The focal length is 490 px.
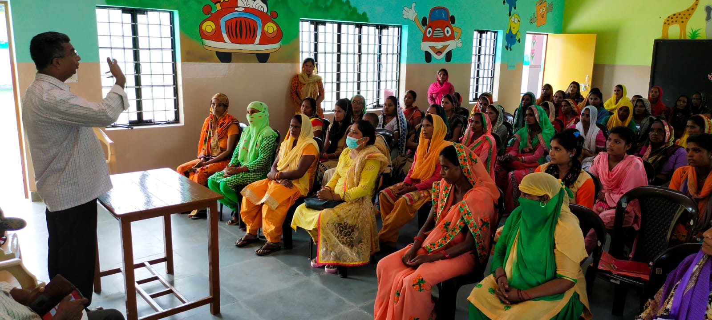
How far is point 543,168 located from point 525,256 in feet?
4.35

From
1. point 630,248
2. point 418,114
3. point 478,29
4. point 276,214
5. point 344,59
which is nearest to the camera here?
point 630,248

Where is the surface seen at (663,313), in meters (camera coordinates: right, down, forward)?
(1.35, 0.67, 2.16)

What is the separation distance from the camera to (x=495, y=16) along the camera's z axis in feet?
34.3

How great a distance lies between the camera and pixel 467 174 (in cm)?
282

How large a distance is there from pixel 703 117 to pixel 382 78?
17.2ft

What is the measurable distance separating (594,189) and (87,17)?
215 inches

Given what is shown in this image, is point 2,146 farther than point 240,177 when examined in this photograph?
Yes

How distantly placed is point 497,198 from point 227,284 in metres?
2.02

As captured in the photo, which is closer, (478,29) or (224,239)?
(224,239)

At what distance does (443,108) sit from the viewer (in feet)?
22.0

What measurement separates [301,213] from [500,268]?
1.77 meters

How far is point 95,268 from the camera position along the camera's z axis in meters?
3.30

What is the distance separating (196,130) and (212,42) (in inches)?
46.5

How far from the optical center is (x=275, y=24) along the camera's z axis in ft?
23.1

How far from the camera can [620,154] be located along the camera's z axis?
3.84m

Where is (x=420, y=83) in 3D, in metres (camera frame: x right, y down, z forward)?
(1.23, -1.46, 9.38)

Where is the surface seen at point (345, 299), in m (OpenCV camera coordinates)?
(-0.07, 0.96, 3.38)

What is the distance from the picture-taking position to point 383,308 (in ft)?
9.10

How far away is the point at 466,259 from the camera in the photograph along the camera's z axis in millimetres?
2736

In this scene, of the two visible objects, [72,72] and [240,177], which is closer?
[72,72]

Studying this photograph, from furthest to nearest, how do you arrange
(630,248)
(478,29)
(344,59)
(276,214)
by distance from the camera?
(478,29), (344,59), (276,214), (630,248)

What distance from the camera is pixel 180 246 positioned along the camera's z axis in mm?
4258
